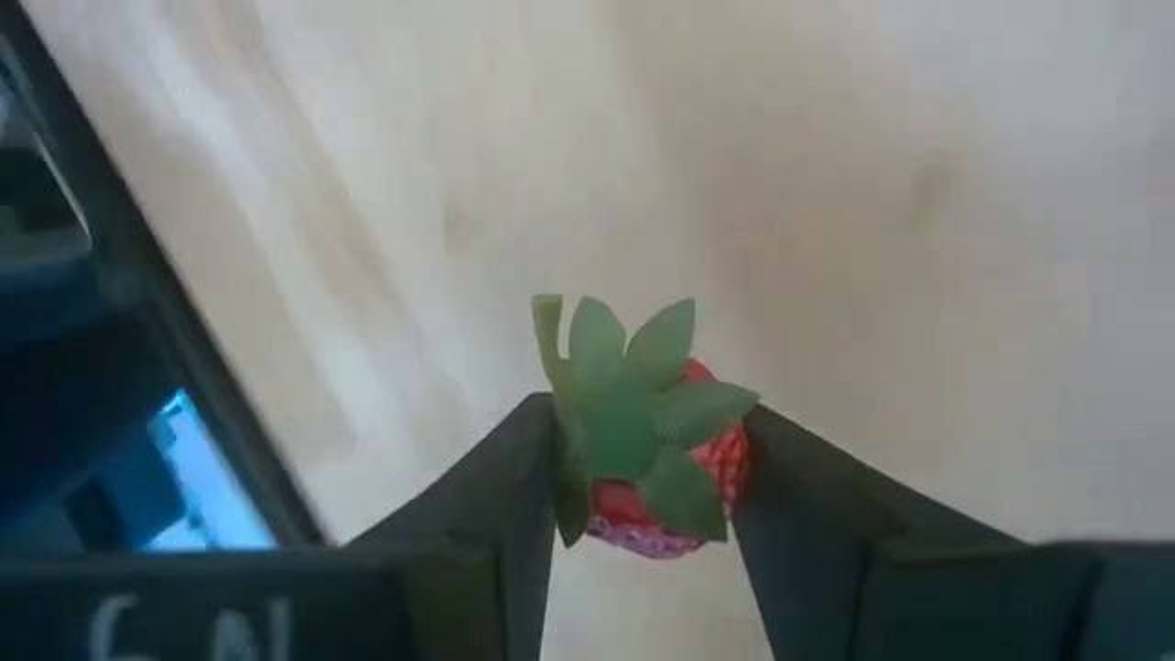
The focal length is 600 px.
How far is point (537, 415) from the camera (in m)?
0.093
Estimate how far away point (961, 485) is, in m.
0.138
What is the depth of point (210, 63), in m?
0.181
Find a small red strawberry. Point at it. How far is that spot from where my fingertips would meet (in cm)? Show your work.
Where the fingertips would meet: pixel (645, 433), depth ≈ 10.9 cm
Small red strawberry: pixel (650, 480), depth ≈ 8.8 cm
Forward = object depth - fingertip depth = 8.8 - 10.9 = -2.1 cm
Right of the fingertips ≈ -0.1 cm
Down from the fingertips ≈ 0.3 cm
Straight-line distance = √(forward² + right² + down²) = √((-2.1)² + (-0.1)² + 0.3²) = 2.1 cm
